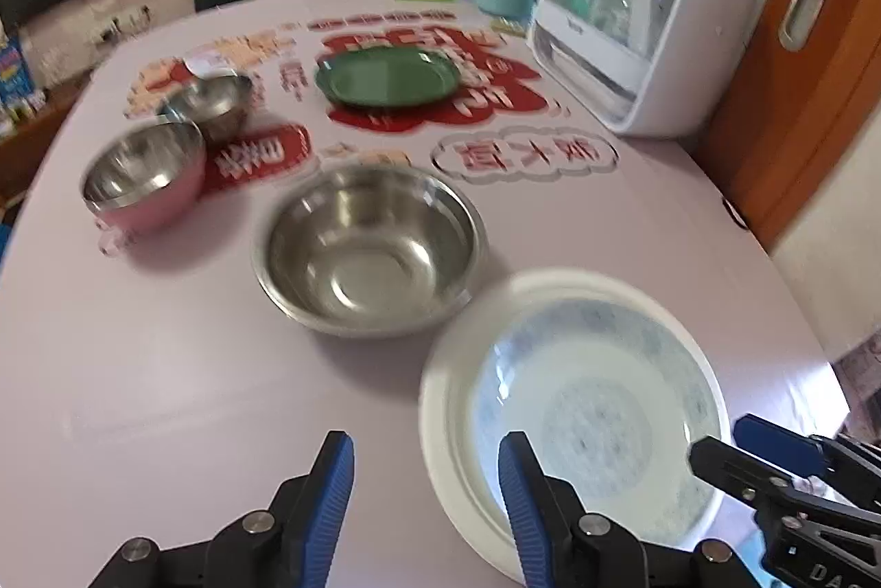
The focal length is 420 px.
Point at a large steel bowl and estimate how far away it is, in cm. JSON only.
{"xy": [363, 251], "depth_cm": 32.2}
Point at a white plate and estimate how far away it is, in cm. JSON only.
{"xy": [573, 359], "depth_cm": 28.9}
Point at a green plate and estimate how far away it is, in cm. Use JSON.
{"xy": [383, 74], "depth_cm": 45.6}
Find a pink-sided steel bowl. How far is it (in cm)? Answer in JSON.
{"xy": [143, 183], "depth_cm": 31.0}
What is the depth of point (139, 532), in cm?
20.9
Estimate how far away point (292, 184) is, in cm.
35.9
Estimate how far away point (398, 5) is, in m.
0.631
